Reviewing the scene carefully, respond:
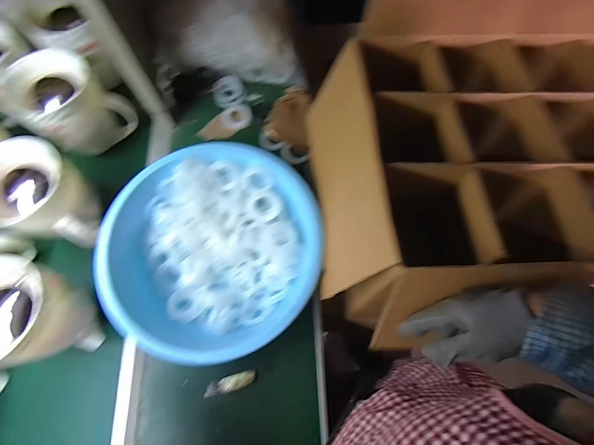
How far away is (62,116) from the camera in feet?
1.97

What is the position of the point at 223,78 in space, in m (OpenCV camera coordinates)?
(-0.184, -0.365, 0.782)

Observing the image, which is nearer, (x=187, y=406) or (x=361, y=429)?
(x=361, y=429)

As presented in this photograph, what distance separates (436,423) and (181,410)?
485 mm

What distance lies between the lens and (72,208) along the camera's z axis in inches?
21.68

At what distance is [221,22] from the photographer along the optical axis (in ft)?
2.34

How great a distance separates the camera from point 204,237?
1.968 ft

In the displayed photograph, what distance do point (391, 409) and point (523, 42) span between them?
2.051 feet

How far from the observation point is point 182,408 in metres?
0.59

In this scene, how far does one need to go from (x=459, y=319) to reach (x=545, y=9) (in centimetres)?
55.7

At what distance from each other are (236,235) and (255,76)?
455 millimetres

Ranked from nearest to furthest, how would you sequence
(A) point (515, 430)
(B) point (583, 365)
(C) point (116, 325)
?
(A) point (515, 430), (B) point (583, 365), (C) point (116, 325)

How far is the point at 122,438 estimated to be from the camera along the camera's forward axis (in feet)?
1.87

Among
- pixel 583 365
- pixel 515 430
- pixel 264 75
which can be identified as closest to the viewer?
pixel 515 430

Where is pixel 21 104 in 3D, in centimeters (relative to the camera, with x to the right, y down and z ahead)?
(-50.8, -22.0, 57.6)

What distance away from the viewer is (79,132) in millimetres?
668

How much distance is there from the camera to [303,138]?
0.73 metres

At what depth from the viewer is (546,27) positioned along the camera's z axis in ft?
1.83

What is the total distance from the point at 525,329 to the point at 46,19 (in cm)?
96.6

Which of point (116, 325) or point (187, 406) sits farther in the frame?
point (187, 406)

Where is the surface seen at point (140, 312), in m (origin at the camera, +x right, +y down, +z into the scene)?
(-0.257, 0.145, 0.522)

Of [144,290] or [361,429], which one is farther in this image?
[144,290]

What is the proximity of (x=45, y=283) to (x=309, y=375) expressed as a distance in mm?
462
